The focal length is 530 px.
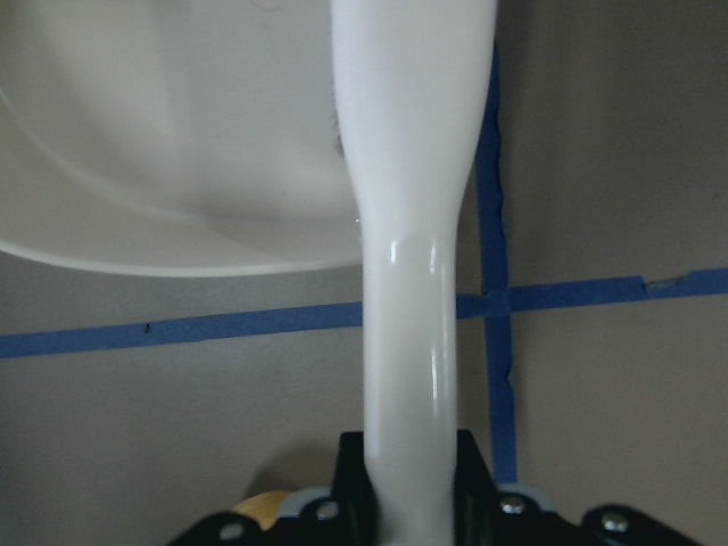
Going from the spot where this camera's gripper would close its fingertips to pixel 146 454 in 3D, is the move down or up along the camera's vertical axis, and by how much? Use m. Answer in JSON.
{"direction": "down", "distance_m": 0.021}

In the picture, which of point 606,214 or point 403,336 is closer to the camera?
point 403,336

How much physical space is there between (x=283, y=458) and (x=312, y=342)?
55 mm

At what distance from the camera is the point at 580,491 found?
221mm

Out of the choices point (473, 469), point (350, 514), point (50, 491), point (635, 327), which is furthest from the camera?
point (50, 491)

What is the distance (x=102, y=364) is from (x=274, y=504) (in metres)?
0.09

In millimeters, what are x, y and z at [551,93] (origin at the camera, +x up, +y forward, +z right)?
(62, 184, 63)

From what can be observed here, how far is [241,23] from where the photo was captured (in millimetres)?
162

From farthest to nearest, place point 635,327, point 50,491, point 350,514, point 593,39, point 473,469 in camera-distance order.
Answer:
point 50,491
point 635,327
point 593,39
point 473,469
point 350,514

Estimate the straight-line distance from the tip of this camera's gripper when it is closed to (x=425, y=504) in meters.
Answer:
0.04

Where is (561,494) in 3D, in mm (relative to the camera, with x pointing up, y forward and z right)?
(-95, 222, 80)

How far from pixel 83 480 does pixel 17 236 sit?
0.12 metres

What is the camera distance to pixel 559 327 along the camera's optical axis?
204 millimetres

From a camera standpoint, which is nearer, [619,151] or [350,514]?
[350,514]

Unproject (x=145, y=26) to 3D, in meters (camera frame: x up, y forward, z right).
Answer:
(0.075, 0.162, -0.070)

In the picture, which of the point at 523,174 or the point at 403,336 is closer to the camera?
the point at 403,336

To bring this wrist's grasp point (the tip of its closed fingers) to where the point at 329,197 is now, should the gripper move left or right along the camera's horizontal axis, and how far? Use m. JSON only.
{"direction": "left", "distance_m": 0.025}

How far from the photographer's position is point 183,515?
23.6 centimetres

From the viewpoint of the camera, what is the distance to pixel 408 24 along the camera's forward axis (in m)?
0.12

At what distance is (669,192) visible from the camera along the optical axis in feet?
0.62

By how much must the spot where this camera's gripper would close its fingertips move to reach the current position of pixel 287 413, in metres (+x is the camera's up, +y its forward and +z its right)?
(0.000, 0.060, -0.046)

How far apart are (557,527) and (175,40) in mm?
168

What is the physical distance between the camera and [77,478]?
9.23 inches

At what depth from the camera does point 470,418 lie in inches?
8.48

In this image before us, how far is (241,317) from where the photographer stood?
211 millimetres

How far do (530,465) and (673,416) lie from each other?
6.0cm
